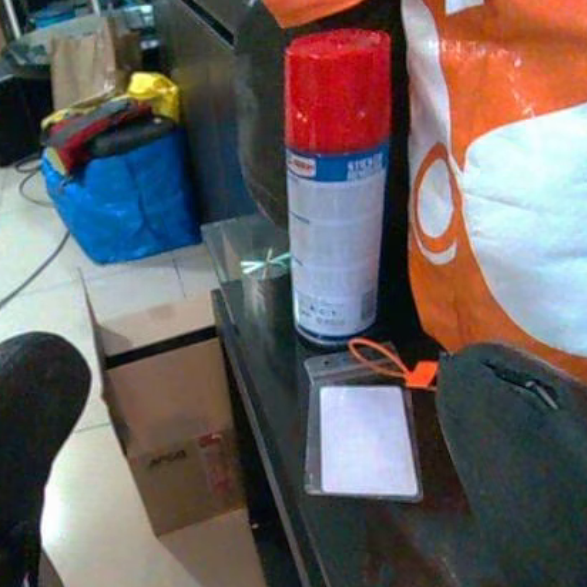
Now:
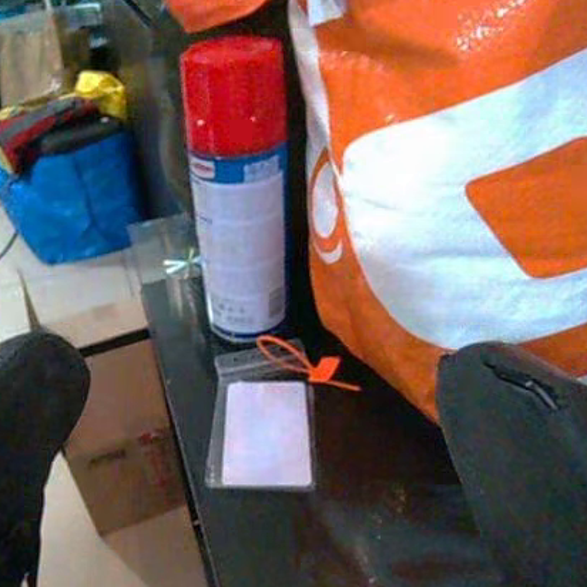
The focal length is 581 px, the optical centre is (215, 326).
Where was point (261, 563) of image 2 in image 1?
[370, 575]
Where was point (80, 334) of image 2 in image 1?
[141, 333]
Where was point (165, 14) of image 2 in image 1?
[256, 10]
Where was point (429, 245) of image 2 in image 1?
[564, 246]
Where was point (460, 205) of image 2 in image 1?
out of view
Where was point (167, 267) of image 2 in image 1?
[244, 267]
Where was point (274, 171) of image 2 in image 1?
[377, 169]
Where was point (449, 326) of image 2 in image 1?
[580, 332]
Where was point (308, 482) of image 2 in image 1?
[414, 491]
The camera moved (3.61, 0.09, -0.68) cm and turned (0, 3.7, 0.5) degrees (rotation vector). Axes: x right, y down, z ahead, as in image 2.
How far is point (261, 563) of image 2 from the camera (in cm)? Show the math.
Same point in image 1: (370, 575)
Lens distortion: small
Without the rotation = (370, 575) rotated by (0, -3.7, -0.5) degrees = (333, 570)
Shift in x = 333 - 261 = 72 px
Pixels from centre = 333 - 215 = 118 px
Depth = (focal length × move right - pixels from centre × move ahead) / shift = (581 × 3.61 - 118 × (-0.68)) / 72 = (2097.41 - (-80.24)) / 72 = 2177.65 / 72 = 30.2 cm
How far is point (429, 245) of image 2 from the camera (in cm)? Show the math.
Same point in image 1: (564, 246)
Lens distortion: small
Without the rotation = (564, 246) rotated by (0, -3.7, -0.5) degrees = (514, 246)
Shift in x = 514 - 429 = 85 px
Pixels from centre = 514 - 215 = 299 px
Depth = (focal length × move right - pixels from centre × move ahead) / shift = (581 × 3.61 - 299 × (-0.68)) / 85 = (2097.41 - (-203.32)) / 85 = 2300.73 / 85 = 27.1 cm
